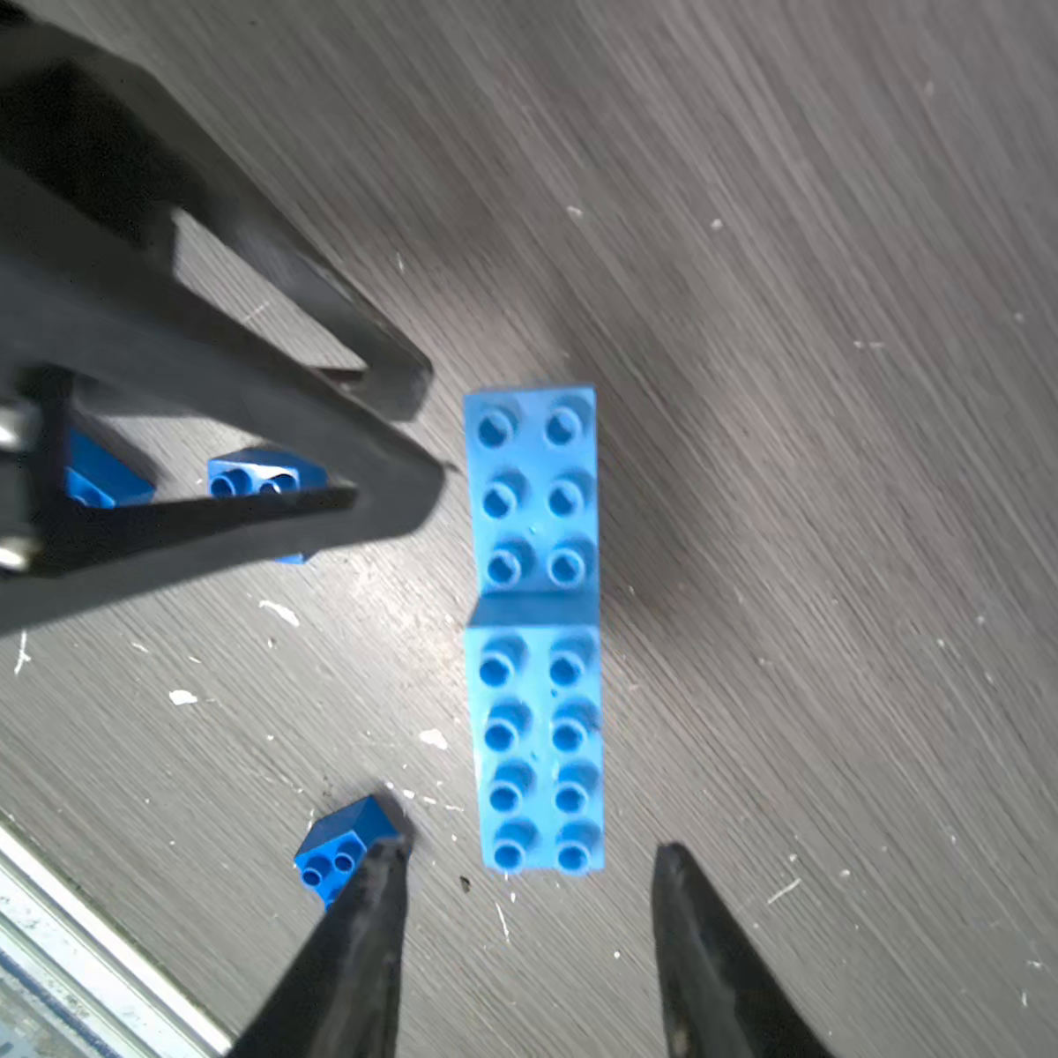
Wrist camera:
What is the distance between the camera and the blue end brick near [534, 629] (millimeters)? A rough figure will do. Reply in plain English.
The camera is separated from the blue end brick near [534, 629] by 131 mm.
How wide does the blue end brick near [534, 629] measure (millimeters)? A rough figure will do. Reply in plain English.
From the image, the width of the blue end brick near [534, 629] is estimated at 30 mm.
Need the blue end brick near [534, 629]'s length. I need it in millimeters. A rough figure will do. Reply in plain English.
At its longest, the blue end brick near [534, 629] measures roughly 106 mm.
